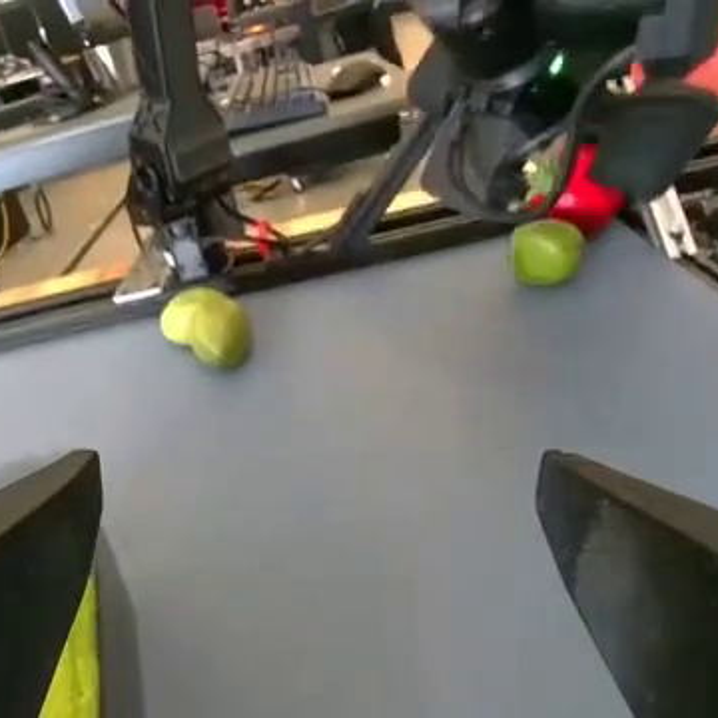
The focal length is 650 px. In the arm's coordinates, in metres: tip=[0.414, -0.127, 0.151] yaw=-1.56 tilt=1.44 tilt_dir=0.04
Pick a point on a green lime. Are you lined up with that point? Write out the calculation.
Green lime: at (549, 242)
Going straight down, the gripper lands: below the picture
Offset right in the picture ~ 0.171 m
Offset up in the picture ~ 0.351 m
Picture right, in the arm's axes = (cos(yaw), sin(yaw)) = (cos(-1.56), sin(-1.56)) = (0.011, -1.000)
Picture up, in the arm's axes = (-sin(yaw), cos(yaw)) = (1.000, 0.011)
Move = offset right * picture right + offset up * picture up = 0.171 * (0.011, -1.000) + 0.351 * (1.000, 0.011) = (0.353, -0.167) m
Goal = tip + move = (0.414, -0.127) + (0.353, -0.167) = (0.767, -0.294) m
Distance to move = sqrt(0.353**2 + (-0.167)**2) = 0.391 m
Lined up (within 0.02 m)? 0.391 >= 0.02, so no
